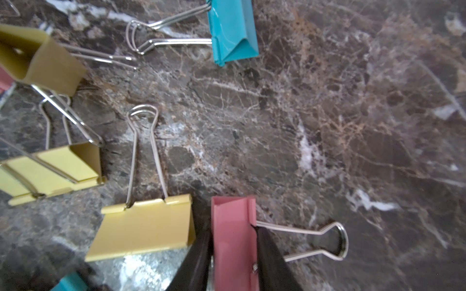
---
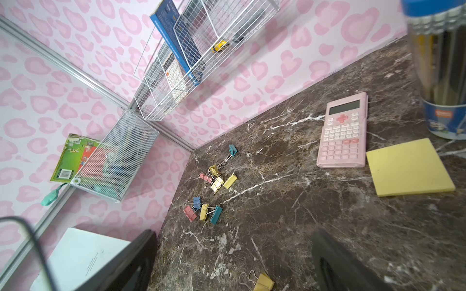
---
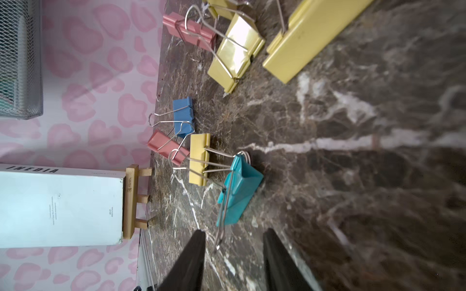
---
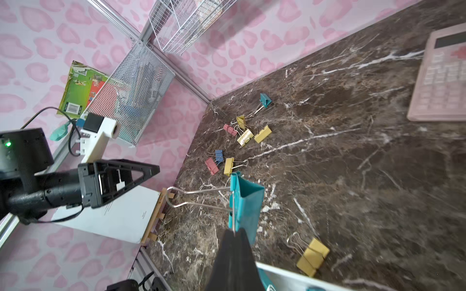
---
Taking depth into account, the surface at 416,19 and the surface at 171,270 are 0.819 m apart.
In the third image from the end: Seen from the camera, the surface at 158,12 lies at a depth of 0.357 m.
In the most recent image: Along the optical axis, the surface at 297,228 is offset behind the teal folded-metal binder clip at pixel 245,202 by 0.188 m.
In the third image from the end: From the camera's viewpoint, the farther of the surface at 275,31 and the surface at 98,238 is the surface at 98,238.
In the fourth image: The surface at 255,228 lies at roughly 0.131 m from the camera.
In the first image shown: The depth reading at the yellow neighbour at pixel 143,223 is 0.089 m.
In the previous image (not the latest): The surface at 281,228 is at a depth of 0.103 m.
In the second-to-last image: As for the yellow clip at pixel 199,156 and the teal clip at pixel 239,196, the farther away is the yellow clip.
